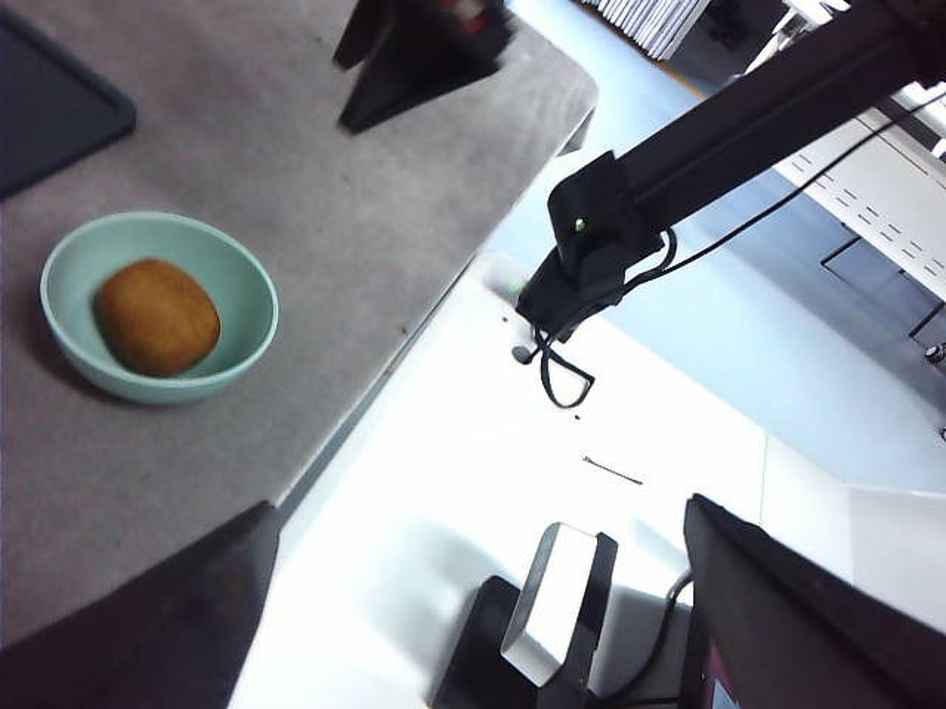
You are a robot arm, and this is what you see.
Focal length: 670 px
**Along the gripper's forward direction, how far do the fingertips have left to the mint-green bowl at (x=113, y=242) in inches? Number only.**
11.6

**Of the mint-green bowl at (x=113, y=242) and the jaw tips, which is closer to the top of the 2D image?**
the mint-green bowl at (x=113, y=242)

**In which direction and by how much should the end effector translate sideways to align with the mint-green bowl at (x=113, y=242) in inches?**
left 8.7

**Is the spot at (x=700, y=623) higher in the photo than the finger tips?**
no

